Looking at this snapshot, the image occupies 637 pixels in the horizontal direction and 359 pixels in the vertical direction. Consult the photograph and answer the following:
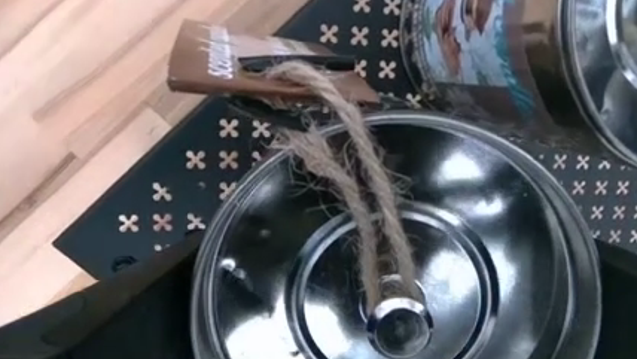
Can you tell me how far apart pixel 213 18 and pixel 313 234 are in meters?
0.23

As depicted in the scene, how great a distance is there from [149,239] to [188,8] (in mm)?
167

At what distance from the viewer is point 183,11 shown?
11.29 inches

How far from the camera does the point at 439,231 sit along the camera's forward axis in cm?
9.2

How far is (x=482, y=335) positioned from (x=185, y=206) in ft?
0.37

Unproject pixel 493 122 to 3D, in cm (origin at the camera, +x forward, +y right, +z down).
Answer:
(13.9, 5.2, -1.7)

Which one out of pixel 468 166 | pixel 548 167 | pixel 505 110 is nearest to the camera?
pixel 468 166

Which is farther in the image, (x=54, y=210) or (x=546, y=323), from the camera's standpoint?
(x=54, y=210)

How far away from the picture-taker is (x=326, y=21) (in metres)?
0.17

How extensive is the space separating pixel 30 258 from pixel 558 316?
307mm

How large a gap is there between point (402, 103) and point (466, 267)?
96 mm

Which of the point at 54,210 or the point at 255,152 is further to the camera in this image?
the point at 54,210

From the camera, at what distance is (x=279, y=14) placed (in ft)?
0.97

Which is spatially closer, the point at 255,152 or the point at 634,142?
the point at 634,142

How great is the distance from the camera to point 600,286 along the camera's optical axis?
8.7 cm

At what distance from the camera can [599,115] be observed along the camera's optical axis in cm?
9.7

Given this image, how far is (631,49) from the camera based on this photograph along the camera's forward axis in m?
0.10

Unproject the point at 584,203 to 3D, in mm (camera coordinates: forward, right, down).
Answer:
(204, 117, 10)

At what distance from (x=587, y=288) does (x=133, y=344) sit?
8.1 centimetres

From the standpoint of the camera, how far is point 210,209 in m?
0.18

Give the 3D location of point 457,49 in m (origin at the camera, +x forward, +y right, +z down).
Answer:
(0.134, 0.040, -0.037)

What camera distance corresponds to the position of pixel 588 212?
20.5cm

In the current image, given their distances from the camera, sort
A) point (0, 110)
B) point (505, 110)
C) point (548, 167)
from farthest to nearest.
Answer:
point (0, 110) > point (548, 167) > point (505, 110)
